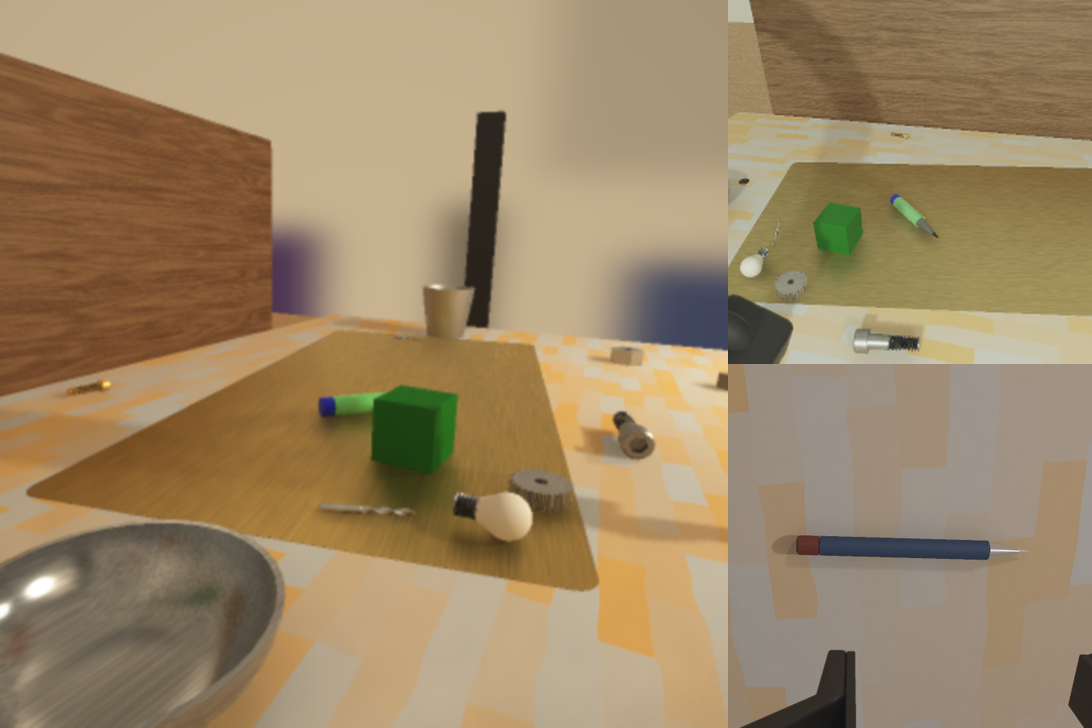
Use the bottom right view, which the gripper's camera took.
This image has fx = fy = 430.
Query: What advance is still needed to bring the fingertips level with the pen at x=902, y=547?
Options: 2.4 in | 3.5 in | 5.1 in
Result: 3.5 in
